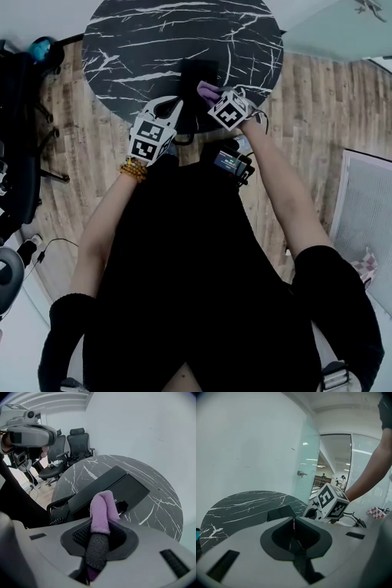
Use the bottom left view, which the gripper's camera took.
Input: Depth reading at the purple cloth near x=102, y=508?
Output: 0.103 metres.
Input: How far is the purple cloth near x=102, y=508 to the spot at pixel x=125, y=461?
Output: 0.499 metres.
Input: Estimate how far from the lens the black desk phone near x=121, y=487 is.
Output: 0.128 metres.
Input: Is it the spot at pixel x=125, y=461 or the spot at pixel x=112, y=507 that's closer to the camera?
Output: The spot at pixel x=112, y=507.
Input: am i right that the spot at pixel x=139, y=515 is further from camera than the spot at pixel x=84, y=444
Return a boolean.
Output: False
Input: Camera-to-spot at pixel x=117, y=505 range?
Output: 0.116 metres.
